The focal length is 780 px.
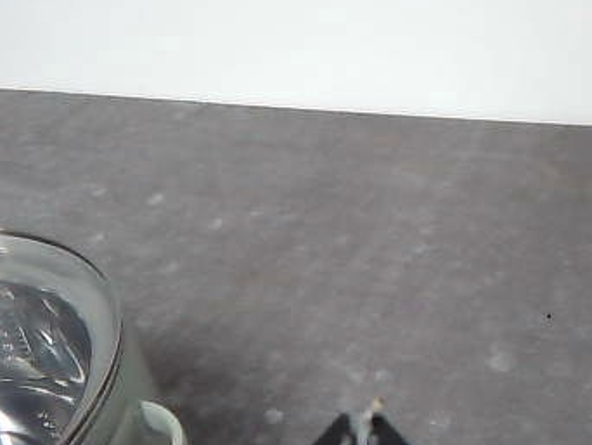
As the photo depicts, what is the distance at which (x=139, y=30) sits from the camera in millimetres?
890

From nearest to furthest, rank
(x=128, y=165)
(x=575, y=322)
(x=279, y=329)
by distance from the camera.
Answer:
1. (x=575, y=322)
2. (x=279, y=329)
3. (x=128, y=165)

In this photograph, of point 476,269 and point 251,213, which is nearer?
point 476,269

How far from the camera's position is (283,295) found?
22.47 inches

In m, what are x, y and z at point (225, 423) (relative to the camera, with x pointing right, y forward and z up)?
(-0.043, 0.469, -0.122)

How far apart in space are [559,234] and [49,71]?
0.653 meters

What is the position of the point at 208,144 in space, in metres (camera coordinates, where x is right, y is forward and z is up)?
(-0.087, 0.800, 0.077)

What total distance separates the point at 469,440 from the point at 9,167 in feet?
1.896

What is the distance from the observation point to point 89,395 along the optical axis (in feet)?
1.014

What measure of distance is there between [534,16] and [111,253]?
42.3 centimetres

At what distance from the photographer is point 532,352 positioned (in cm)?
47.9

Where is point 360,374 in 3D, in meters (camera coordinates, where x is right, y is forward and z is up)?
(0.041, 0.487, -0.097)

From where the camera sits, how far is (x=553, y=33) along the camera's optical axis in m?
0.702

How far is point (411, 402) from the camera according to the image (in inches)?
18.10

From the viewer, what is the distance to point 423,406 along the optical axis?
0.455 metres

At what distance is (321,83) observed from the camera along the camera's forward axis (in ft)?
2.724

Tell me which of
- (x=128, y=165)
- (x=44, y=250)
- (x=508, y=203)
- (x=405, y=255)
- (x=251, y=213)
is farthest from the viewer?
(x=128, y=165)

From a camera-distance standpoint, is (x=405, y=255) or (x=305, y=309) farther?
(x=405, y=255)

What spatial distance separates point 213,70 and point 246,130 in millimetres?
102

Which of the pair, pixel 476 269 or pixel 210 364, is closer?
pixel 210 364

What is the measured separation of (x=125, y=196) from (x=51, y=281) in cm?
34.6

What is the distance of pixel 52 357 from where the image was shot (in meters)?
0.405

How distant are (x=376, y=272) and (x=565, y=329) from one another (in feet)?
0.481
